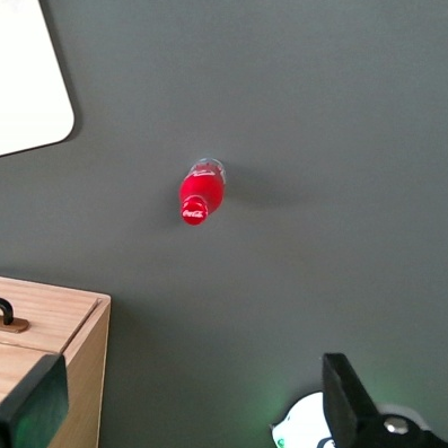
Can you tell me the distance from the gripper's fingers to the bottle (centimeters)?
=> Roughly 36.0 centimeters.
